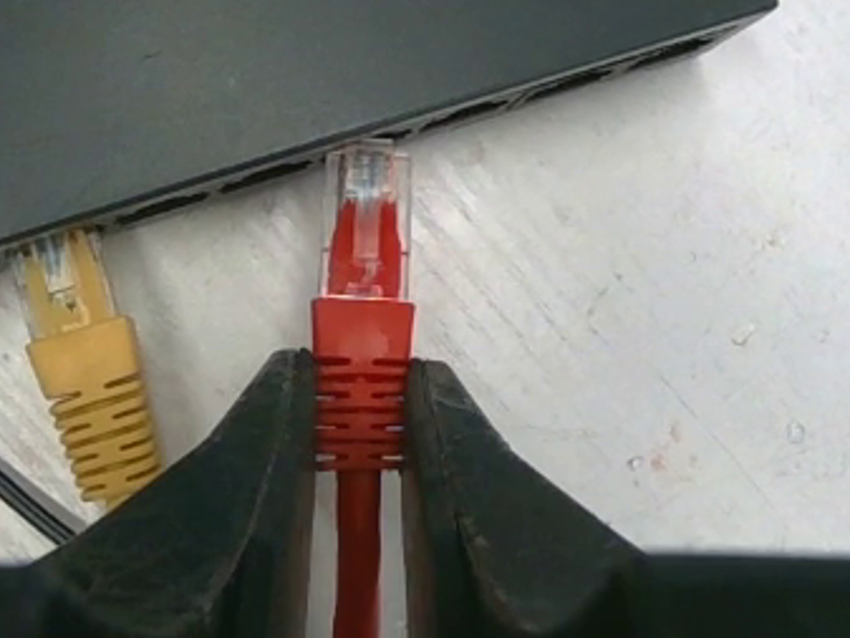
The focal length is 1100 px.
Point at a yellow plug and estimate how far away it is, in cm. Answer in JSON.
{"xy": [87, 369], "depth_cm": 14.2}
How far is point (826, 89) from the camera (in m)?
0.177
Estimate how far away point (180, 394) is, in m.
0.159
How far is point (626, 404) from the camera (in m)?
0.168
